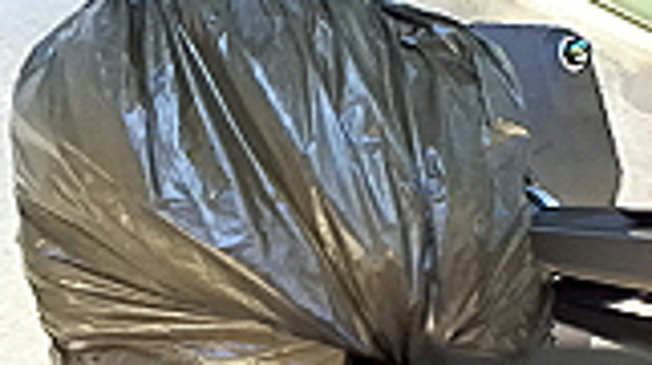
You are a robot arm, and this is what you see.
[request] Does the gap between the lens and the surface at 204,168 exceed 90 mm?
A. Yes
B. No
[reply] A
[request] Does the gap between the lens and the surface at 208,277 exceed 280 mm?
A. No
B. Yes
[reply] A
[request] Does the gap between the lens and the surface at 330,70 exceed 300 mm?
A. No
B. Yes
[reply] A
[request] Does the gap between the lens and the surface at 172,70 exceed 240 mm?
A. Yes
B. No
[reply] B
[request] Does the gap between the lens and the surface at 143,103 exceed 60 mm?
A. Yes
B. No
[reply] A
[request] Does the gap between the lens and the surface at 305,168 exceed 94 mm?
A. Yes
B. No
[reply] A
